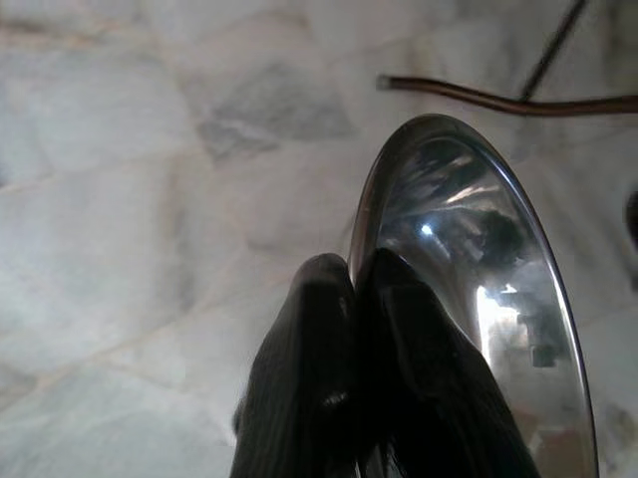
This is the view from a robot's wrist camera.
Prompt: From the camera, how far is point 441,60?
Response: Point 441,60 sits about 79 cm away.

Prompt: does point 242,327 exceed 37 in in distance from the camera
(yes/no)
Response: no

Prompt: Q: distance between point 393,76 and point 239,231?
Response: Straight line: 42 cm.

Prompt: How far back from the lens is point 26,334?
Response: Roughly 59 cm.

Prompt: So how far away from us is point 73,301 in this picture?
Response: Approximately 61 cm.

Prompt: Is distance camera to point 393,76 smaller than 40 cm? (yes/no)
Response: no

